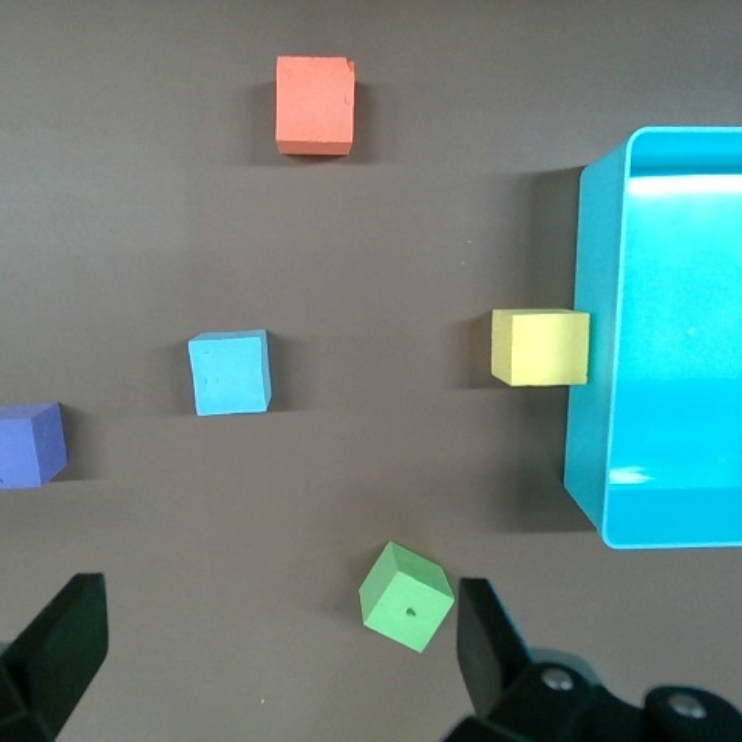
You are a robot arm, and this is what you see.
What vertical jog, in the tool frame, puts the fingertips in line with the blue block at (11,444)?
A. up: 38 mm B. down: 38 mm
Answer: B
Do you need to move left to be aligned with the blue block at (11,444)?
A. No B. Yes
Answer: B
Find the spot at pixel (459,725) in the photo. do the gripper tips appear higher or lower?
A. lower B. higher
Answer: B
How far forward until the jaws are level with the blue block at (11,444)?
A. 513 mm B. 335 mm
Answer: B
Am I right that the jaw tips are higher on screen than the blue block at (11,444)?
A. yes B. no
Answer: B
